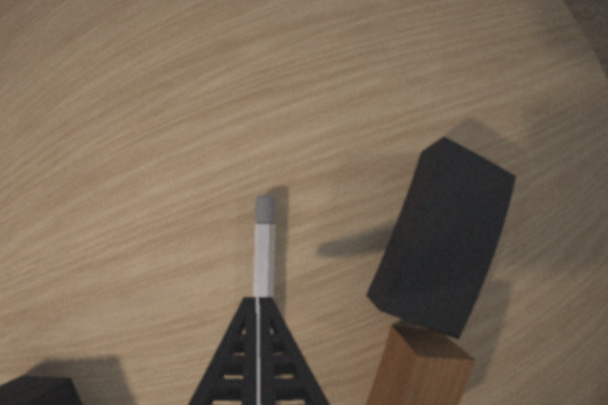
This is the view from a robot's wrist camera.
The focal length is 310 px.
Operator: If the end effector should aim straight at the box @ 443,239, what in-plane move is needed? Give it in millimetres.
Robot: Right by 65 mm, up by 22 mm.
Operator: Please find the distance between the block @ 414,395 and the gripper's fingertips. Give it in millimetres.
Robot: Approx. 66 mm.
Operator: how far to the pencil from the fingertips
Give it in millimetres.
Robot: Approx. 22 mm.
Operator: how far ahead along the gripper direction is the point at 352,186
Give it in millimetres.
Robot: Approx. 35 mm.
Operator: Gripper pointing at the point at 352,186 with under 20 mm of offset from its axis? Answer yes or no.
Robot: No.
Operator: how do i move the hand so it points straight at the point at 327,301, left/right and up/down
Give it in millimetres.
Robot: Right by 30 mm, down by 14 mm.
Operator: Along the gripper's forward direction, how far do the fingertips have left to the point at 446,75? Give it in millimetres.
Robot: Approx. 47 mm.
